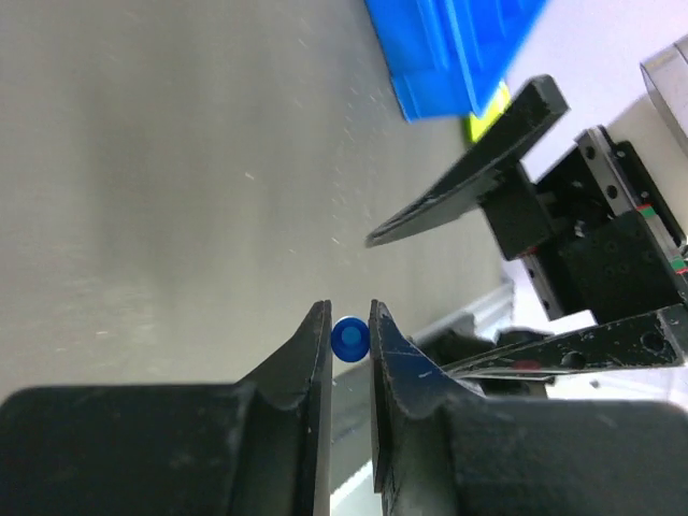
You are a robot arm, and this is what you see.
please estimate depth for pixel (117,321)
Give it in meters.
0.243 meters.
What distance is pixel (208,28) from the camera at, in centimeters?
27.0 centimeters.
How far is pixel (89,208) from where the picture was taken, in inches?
8.9 inches.
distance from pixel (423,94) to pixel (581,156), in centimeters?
26.4 centimeters.
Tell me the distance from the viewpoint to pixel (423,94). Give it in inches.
16.9 inches.
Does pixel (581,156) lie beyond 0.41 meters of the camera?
Nope.
